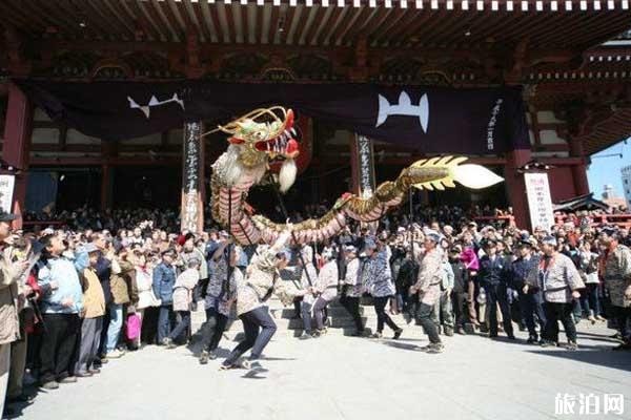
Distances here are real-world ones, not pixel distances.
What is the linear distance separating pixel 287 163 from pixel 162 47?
6646 millimetres

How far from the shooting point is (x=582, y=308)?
8445 mm

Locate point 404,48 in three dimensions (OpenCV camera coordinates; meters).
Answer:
(2.27, -4.12, 10.16)

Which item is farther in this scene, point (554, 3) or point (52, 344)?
point (554, 3)

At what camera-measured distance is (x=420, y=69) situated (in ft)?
34.8

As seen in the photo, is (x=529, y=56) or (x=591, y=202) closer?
(x=529, y=56)

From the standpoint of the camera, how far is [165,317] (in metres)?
6.64

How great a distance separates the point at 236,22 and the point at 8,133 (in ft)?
19.2

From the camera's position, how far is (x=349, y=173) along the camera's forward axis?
589 inches

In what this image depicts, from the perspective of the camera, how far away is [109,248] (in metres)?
6.11

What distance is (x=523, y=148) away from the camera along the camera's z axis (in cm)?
1040

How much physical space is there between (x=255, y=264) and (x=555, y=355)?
4259mm

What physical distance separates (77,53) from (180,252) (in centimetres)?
604

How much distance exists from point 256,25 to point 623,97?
1109 centimetres

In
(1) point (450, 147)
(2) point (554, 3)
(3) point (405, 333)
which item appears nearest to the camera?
(3) point (405, 333)

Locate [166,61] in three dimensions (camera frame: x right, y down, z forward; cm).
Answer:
(-380, -380, 1017)

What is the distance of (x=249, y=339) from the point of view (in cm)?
471

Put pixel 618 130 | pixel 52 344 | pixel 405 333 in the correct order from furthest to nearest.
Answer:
pixel 618 130
pixel 405 333
pixel 52 344

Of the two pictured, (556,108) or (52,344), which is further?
(556,108)

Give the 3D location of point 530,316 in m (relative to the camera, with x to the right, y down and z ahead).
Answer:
(3.44, 1.71, 6.37)

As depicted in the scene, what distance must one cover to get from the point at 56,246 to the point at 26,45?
741cm

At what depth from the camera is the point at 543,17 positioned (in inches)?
353

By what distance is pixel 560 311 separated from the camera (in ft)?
19.9
